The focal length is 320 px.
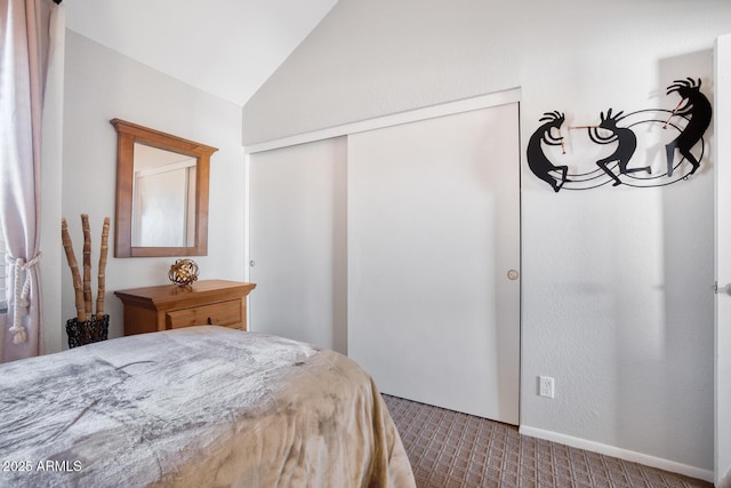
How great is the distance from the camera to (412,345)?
2.20 m

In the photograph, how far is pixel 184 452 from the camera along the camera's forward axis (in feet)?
1.90

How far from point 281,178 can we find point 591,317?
2.44 metres

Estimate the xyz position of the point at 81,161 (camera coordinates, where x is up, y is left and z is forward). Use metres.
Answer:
(0.51, 1.77, 2.00)

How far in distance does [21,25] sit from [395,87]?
196 centimetres

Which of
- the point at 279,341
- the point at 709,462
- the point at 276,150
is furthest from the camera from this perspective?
the point at 276,150

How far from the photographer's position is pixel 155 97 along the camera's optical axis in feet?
7.75

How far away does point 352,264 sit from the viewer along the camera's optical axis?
2.42 metres

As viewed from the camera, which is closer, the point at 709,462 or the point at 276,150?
the point at 709,462

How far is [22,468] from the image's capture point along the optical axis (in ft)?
1.71

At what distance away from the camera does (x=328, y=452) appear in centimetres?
79

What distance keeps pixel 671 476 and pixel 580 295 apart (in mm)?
873

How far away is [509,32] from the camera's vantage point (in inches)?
74.0

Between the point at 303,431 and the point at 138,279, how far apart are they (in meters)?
2.16

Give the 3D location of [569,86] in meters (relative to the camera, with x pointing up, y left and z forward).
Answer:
(0.85, -1.10, 1.73)

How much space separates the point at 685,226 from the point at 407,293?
1.47 metres

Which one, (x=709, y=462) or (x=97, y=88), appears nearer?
(x=709, y=462)

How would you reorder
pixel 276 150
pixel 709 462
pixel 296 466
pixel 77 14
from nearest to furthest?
pixel 296 466 < pixel 709 462 < pixel 77 14 < pixel 276 150

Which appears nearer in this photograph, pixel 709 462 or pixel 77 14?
pixel 709 462

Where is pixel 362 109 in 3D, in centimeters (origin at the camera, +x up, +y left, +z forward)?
(99, 2, 236)

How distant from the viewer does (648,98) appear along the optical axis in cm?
156

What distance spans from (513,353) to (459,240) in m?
0.73

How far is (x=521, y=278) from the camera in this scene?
1834 mm
